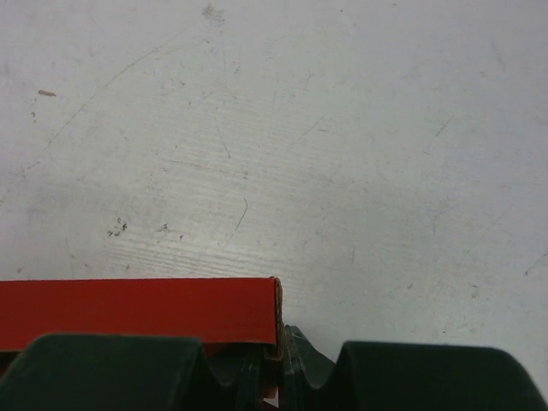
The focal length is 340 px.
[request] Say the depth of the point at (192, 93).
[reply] Roughly 22.1 centimetres.
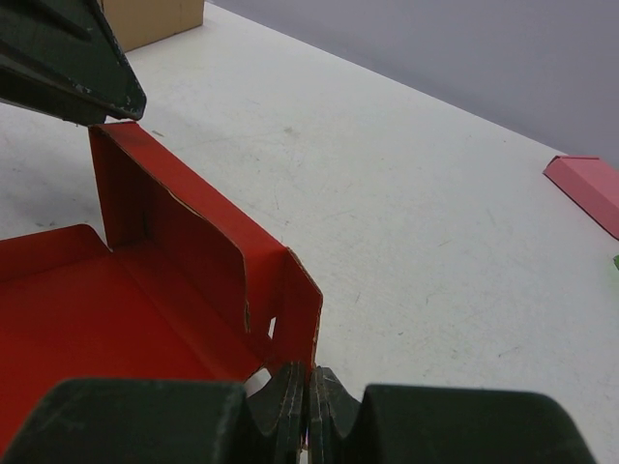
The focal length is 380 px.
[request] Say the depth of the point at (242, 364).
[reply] Roughly 20.0 centimetres.
